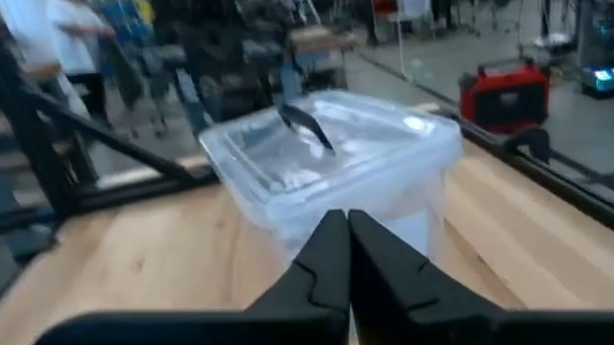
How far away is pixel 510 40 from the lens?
12.842 ft

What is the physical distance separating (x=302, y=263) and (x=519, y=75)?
270.5cm

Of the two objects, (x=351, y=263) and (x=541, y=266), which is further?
(x=541, y=266)

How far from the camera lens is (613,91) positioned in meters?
2.781

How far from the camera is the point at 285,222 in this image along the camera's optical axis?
0.305 m

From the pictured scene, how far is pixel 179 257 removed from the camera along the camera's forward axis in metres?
0.520

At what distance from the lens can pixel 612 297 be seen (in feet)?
1.113

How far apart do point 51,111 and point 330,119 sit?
1.651ft

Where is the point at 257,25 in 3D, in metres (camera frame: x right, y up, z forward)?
(-0.065, 0.192, 0.519)

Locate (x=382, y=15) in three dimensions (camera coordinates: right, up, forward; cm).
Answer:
(81.1, 168.1, 424.5)

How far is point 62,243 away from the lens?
615 millimetres

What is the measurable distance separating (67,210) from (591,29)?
3.569m

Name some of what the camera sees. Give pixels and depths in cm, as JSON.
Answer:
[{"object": "box", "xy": [335, 154], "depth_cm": 38.4}]

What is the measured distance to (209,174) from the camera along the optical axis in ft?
2.377

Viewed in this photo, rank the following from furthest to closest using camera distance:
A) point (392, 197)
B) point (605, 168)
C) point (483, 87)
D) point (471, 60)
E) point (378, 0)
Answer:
point (378, 0) → point (471, 60) → point (483, 87) → point (605, 168) → point (392, 197)

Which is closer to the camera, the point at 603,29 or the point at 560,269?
the point at 560,269

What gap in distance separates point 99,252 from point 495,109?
2453mm

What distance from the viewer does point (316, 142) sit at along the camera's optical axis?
41.4 cm
